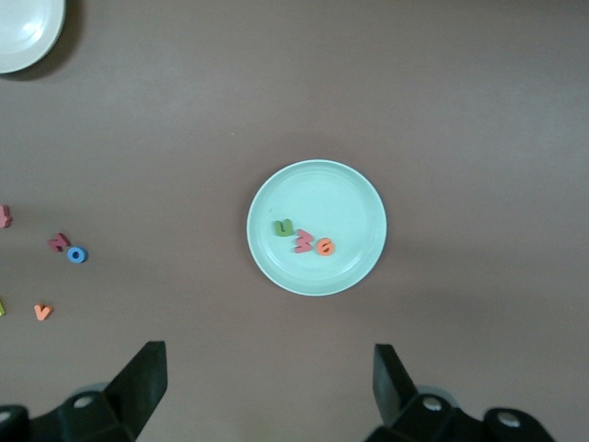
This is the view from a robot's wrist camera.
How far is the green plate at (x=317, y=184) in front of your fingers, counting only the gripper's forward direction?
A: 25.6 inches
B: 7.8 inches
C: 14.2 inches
C
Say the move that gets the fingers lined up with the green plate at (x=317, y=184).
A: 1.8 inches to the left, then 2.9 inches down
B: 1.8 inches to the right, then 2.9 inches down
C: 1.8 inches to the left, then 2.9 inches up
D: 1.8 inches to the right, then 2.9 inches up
D
